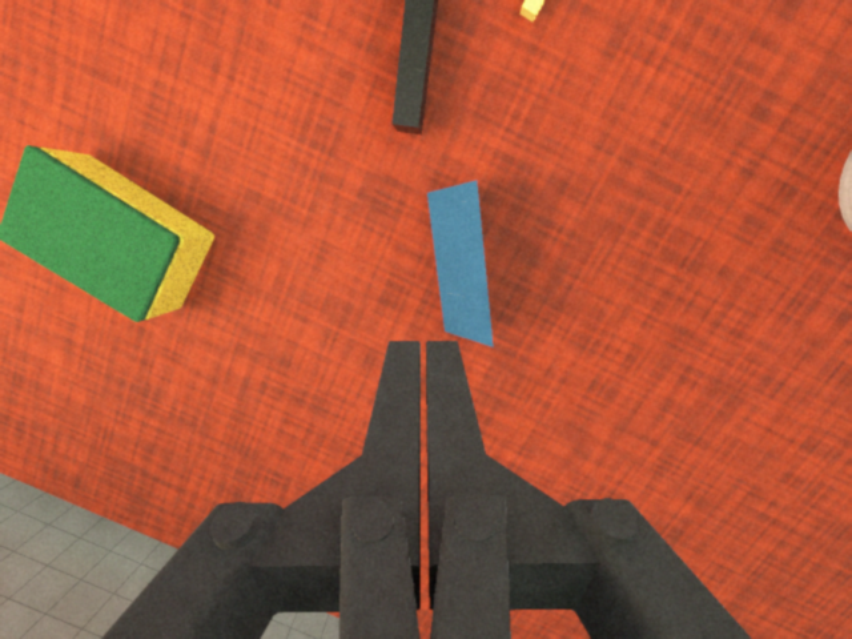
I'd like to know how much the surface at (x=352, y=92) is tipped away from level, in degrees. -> 0
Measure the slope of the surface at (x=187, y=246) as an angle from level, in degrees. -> 89
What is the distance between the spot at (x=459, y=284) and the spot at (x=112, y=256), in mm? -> 209
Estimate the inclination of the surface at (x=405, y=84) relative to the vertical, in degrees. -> 90
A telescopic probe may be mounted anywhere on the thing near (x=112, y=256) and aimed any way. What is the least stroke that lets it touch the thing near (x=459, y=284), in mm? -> 147
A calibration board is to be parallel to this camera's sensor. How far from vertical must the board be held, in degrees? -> 75
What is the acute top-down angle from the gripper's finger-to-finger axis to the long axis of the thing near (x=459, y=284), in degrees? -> 83
